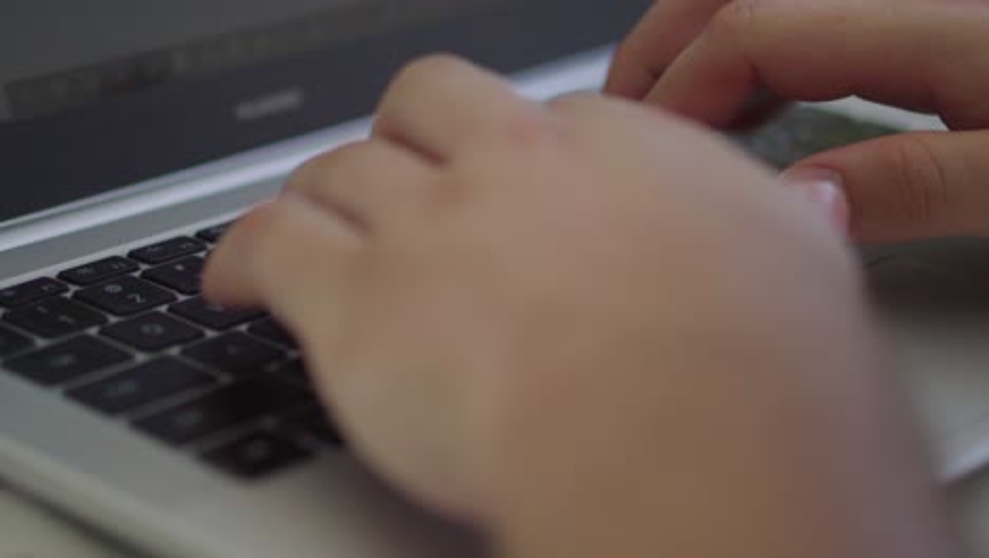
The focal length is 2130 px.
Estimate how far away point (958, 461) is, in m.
0.372
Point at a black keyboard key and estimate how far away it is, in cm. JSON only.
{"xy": [218, 411], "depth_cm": 37.0}
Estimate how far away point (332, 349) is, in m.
0.346
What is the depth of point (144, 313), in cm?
41.5
